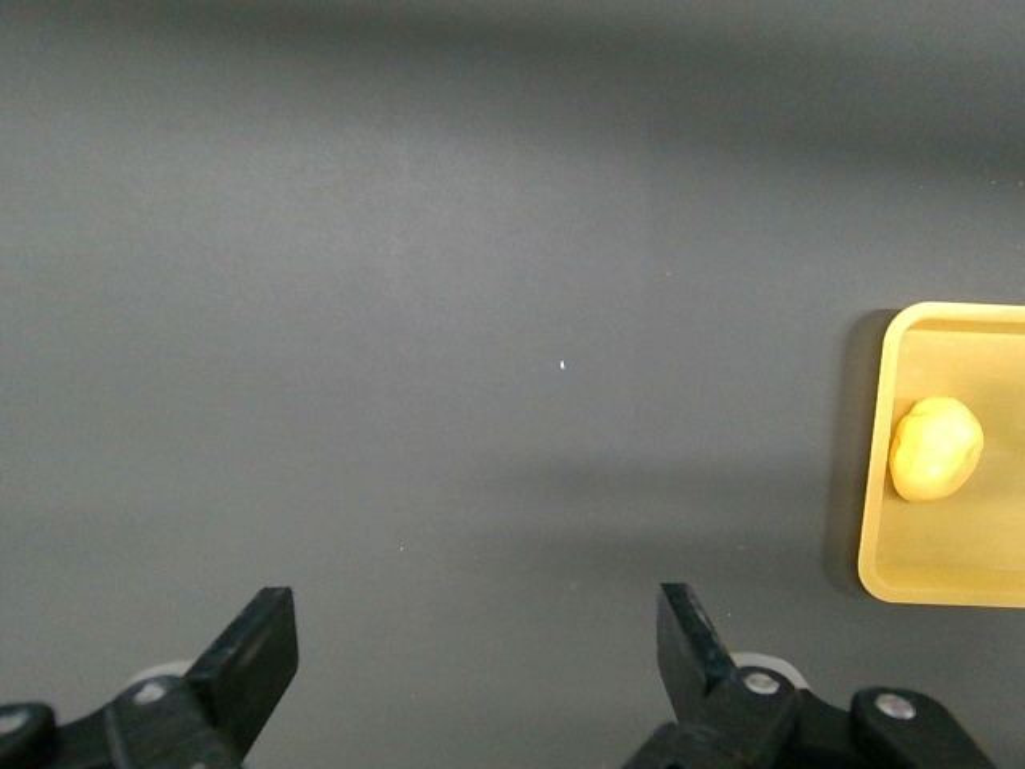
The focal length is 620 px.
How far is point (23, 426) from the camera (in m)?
0.544
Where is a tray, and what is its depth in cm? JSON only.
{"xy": [897, 567], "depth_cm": 55.9}
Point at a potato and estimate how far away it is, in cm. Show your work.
Pixel: (937, 450)
Edge pixels: (895, 487), (971, 412)
Size in the image = √((971 − 895)² + (487 − 412)²) = 107 px
Actual size ≈ 8.6 cm
Distance from the camera = focal length × actual size ÷ size in the image = 620 × 8.6 ÷ 107 = 49.8 cm
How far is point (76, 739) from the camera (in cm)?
10.1
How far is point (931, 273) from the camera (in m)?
0.536
